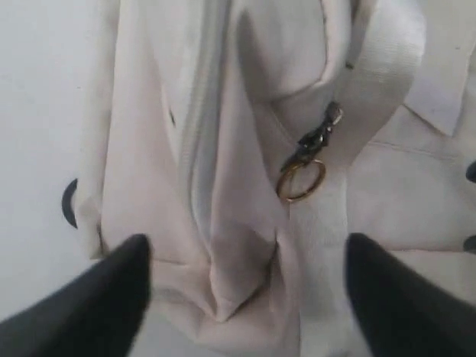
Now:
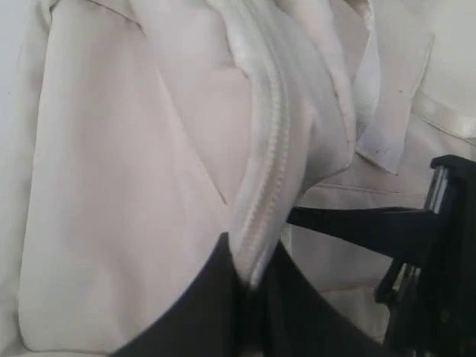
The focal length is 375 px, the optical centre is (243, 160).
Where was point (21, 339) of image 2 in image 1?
[103, 246]
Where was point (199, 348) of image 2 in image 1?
on the gripper
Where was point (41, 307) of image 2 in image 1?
[121, 219]
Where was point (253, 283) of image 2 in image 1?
on the gripper
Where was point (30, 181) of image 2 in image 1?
[110, 112]
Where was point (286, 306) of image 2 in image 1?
on the gripper
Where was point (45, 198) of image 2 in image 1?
[123, 127]
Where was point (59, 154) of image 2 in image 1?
[135, 89]
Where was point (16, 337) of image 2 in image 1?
[99, 244]
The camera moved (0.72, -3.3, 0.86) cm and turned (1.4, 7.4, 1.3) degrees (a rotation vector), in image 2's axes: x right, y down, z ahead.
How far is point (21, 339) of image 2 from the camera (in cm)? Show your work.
Same point in image 1: (103, 246)
Lens distortion: small
Corrected for the turn = (103, 246) rotated by (-1.4, -7.4, -1.3) degrees = (46, 265)
Parallax in y = 265 - 339 = -74 px
Pixels from centre = 265 - 160 = 105 px
Depth = (focal length * move down - pixels from centre * move ahead) / parallax = (375 * (-3.3) - 105 * 0.86) / (-74) = (-1237.5 - 90.3) / (-74) = -1327.8 / (-74) = 17.9 cm
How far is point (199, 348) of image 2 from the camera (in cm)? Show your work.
Same point in image 1: it moves with the camera, so can't triangulate
Estimated depth ≈ 6.2 cm
